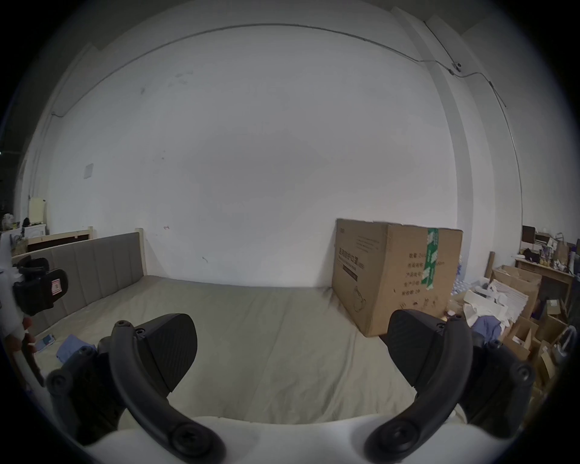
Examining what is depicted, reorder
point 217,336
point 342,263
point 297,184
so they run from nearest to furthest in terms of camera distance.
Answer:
point 217,336 < point 342,263 < point 297,184

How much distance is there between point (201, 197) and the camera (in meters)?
1.09

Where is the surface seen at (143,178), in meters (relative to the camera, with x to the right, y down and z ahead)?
(-1.198, -0.443, 1.028)

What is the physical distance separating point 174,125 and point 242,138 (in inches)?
25.04

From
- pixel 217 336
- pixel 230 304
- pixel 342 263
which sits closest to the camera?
pixel 217 336

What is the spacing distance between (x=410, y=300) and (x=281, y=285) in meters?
0.83

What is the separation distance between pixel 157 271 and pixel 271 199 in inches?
42.91

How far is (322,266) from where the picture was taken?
1.20 metres

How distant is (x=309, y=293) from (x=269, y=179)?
2.609 ft

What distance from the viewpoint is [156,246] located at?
109.0cm

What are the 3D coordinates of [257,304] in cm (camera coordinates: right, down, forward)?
(-18.0, 39.9, 89.1)

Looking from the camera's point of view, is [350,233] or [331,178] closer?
[350,233]

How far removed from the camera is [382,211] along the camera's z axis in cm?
118.3

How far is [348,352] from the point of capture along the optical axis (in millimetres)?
525

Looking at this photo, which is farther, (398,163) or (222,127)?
(398,163)

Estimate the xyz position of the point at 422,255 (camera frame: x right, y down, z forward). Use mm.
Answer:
(553, 94, 575)

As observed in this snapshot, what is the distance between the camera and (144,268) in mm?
1069

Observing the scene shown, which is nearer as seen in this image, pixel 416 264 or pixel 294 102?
pixel 416 264

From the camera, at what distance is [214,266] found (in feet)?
3.73

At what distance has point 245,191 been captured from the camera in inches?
43.65

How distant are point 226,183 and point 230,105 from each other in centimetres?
63.1

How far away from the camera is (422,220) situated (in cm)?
121.6

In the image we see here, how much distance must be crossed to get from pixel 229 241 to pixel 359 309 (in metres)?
0.90
